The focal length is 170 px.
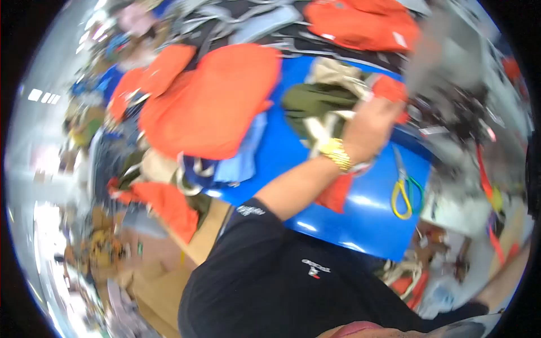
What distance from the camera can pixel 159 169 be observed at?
59.3cm

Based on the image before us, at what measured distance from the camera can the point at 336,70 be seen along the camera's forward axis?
0.340m

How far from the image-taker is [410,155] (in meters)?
0.369

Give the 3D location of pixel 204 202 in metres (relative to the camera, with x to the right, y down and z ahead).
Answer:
(-0.276, 0.105, 0.637)

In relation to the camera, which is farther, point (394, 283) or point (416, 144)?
point (394, 283)

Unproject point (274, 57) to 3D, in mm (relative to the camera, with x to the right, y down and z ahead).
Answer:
(-2, -328, 402)

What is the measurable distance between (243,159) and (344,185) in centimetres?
26.1

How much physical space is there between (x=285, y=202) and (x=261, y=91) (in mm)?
289

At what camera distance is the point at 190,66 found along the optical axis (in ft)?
2.065

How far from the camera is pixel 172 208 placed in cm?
66.9

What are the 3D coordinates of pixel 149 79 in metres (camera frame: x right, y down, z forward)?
(-0.667, -0.515, 0.636)

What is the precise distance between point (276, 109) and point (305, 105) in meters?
0.092

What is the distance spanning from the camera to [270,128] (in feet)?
1.565

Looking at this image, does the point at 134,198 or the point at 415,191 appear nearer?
the point at 415,191

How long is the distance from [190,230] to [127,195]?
0.381 metres

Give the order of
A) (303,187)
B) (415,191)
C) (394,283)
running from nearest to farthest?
(303,187) < (415,191) < (394,283)

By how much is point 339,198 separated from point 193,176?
41.8cm

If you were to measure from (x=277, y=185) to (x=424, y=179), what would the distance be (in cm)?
43.6

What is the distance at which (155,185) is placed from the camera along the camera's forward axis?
2.080 ft

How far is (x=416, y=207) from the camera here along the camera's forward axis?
352 millimetres

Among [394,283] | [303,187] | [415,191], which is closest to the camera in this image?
[303,187]

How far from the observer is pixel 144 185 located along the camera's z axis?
0.645m
